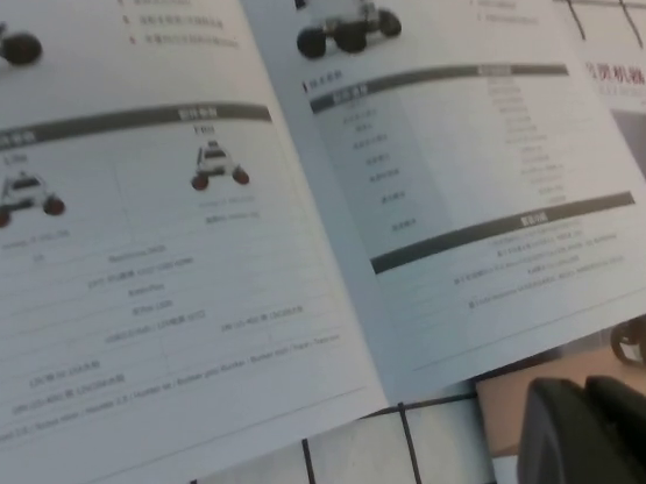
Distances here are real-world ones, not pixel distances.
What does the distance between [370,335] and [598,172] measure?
17.7 centimetres

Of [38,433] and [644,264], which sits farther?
[644,264]

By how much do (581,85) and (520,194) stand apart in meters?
0.105

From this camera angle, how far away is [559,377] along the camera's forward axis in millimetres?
337

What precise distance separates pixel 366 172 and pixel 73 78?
13.7cm

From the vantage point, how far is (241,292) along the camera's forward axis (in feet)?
0.953

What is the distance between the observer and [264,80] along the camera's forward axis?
349 millimetres

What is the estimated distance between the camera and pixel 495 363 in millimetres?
324

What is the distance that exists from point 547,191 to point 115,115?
0.719 ft

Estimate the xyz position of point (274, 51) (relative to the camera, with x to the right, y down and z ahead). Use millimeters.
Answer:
(-24, -94, 348)

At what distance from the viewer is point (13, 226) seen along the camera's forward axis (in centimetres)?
26.8

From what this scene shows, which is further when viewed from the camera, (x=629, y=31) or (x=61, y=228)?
(x=629, y=31)

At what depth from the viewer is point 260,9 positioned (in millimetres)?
359

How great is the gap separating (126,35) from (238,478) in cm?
19.9

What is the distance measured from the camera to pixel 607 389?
4.20 inches

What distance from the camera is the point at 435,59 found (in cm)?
37.7

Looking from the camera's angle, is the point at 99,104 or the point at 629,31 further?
the point at 629,31

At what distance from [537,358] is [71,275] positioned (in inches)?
8.44

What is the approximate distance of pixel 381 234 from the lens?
0.329m

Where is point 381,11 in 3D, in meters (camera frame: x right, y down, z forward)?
(0.031, -0.122, 0.376)

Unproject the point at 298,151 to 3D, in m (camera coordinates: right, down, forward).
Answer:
(-0.012, -0.044, 0.340)
